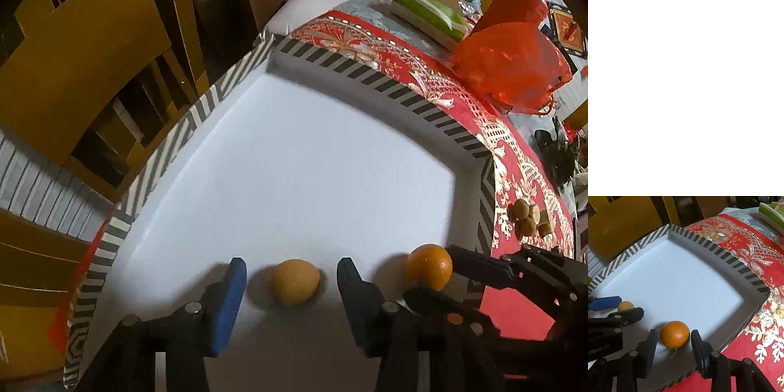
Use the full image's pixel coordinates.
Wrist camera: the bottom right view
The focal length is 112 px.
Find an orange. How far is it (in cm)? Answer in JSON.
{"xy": [675, 334], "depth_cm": 10.8}
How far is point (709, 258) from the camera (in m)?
0.165
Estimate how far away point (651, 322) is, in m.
0.154
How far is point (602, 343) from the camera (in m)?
0.065
